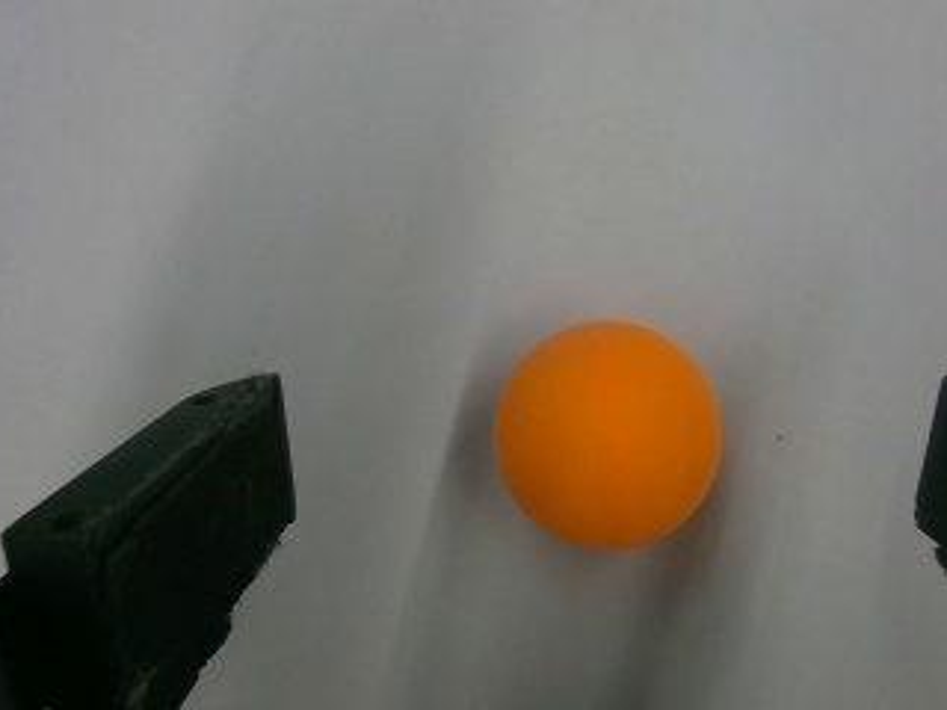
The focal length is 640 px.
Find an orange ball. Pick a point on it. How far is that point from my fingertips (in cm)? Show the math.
Where the fingertips would meet: pixel (602, 397), depth ≈ 11.4 cm
Orange ball: pixel (605, 415), depth ≈ 10.5 cm
Forward = object depth - fingertip depth = 10.5 - 11.4 = -0.9 cm
Right of the fingertips ≈ 0.0 cm
Down from the fingertips ≈ 0.2 cm
Straight-line distance = √(forward² + right² + down²) = √((-0.9)² + 0.0² + 0.2²) = 0.9 cm
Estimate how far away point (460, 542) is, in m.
0.144
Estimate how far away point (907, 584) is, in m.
0.134
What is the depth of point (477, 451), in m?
0.147
